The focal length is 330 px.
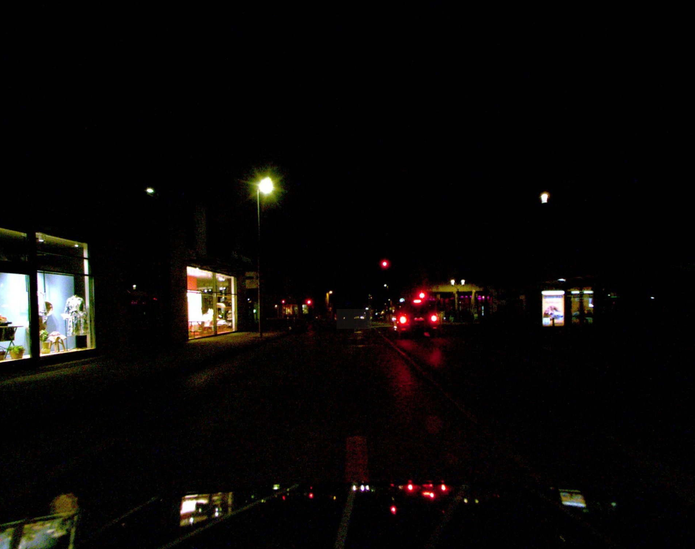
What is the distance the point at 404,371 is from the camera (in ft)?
27.7

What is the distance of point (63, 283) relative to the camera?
10.5 metres

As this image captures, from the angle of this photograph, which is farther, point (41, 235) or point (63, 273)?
point (63, 273)

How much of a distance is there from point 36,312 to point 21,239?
1.88m

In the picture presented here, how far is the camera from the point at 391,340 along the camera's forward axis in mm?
16565

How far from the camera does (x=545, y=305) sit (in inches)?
681

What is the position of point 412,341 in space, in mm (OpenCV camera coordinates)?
(3287, 3229, 15669)

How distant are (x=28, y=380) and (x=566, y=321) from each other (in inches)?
836

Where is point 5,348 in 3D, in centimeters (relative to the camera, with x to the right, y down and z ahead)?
(-865, 189, 864)

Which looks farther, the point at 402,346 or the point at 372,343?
the point at 372,343

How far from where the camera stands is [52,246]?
10.7 meters

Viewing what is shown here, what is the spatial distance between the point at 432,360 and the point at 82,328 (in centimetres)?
1066

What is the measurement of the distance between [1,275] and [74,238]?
2.34 meters

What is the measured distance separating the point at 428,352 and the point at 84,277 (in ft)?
37.7

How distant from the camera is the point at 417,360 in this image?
9957 mm

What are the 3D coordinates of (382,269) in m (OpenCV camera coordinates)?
(3.98, -0.45, 34.28)

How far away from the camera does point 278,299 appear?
176 ft

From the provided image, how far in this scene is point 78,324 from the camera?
10118 millimetres

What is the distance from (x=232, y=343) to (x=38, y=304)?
24.2 feet

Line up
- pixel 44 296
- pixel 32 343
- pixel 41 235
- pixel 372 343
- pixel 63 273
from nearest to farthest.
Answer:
pixel 32 343, pixel 41 235, pixel 44 296, pixel 63 273, pixel 372 343

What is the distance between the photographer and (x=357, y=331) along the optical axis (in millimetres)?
24043

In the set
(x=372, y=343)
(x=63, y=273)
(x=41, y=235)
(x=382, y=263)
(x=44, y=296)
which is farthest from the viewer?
(x=382, y=263)

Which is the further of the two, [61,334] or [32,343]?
[61,334]
